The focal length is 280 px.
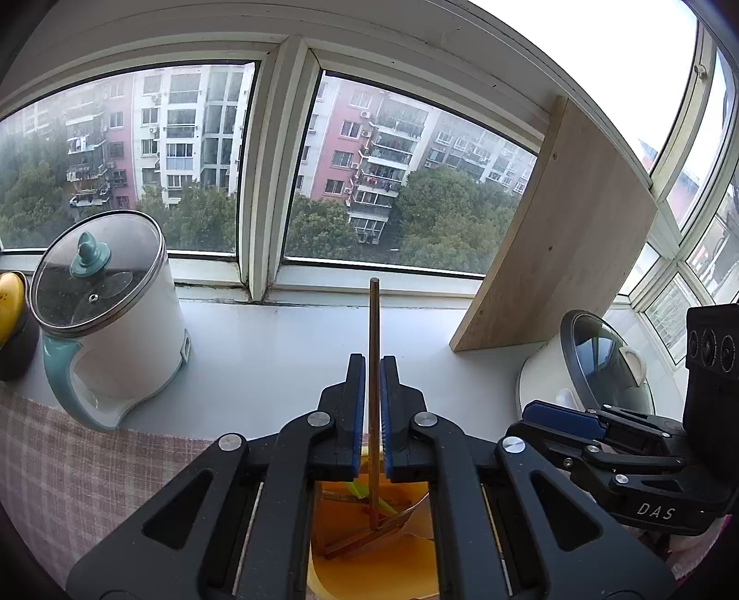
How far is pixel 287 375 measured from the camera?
0.332 metres

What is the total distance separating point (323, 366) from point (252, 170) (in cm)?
25.5

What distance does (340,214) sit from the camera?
0.399 meters

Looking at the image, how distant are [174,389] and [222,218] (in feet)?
0.784

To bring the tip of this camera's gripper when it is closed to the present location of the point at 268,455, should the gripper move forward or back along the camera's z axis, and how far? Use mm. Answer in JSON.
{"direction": "back", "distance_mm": 65}

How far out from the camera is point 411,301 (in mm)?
496

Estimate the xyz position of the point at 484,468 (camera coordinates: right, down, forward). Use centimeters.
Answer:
(3.1, 4.8, 6.2)

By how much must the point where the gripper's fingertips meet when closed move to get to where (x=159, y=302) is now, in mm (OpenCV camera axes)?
(-196, -24, 80)

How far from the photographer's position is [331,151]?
1.066 ft

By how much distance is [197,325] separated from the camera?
1.094 feet

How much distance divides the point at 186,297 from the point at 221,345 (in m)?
0.103

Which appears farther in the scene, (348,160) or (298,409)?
(348,160)

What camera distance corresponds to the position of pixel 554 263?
1.266 ft

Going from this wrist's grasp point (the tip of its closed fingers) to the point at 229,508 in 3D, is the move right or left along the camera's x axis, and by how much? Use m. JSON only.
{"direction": "left", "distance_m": 0.032}

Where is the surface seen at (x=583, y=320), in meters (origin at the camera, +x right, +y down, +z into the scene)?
(0.344, 0.046, 0.366)

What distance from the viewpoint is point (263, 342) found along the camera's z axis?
35.4 centimetres

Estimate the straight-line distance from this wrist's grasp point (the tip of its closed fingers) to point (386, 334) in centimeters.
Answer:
30.4

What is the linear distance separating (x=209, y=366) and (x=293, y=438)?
0.297 metres

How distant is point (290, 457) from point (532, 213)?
0.367m

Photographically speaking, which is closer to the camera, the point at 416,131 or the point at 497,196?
the point at 416,131

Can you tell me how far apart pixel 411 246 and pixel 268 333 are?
272 millimetres

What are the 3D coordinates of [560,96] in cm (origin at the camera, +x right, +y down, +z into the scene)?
(23.6, -24.4, 23.2)

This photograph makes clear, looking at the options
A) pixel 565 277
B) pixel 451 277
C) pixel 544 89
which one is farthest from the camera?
pixel 451 277

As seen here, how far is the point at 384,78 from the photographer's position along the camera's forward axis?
0.779ft

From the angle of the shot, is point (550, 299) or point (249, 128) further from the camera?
point (550, 299)

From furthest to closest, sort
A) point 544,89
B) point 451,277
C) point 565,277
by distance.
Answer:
point 451,277 > point 565,277 > point 544,89

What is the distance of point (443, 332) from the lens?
47.2cm
